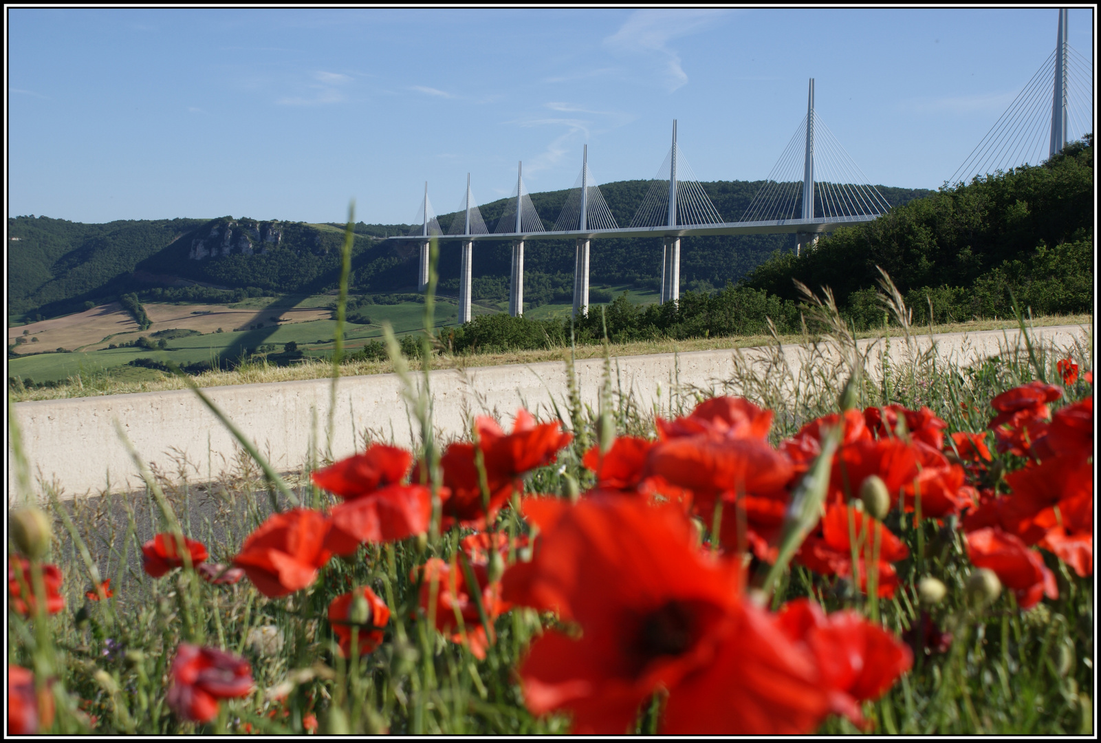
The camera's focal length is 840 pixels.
[INFO] the red poppy flower at 653,627 camera depth: 18 centimetres
